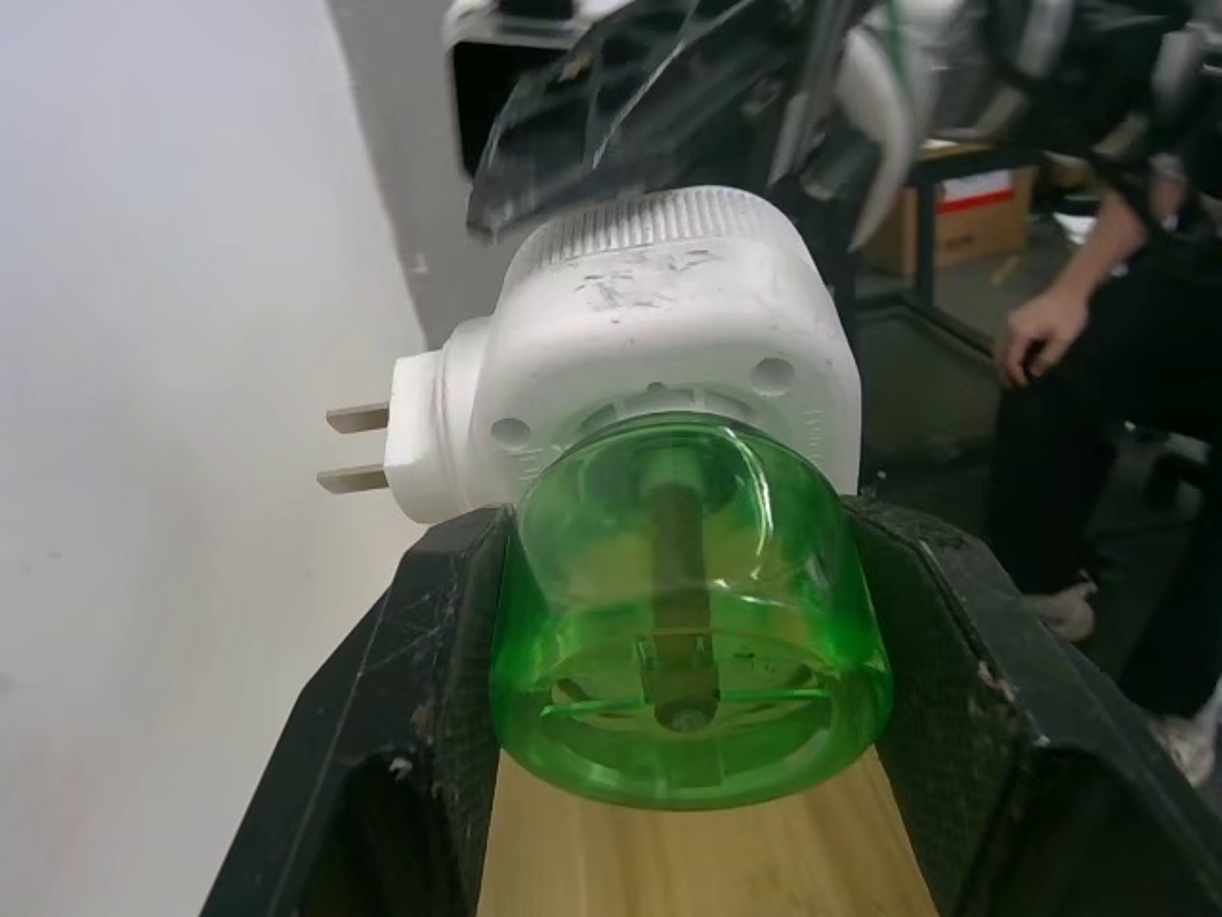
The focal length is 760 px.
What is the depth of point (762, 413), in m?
0.097
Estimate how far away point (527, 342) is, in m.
0.094
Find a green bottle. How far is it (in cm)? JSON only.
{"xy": [690, 660], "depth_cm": 7.5}
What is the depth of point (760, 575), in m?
0.075
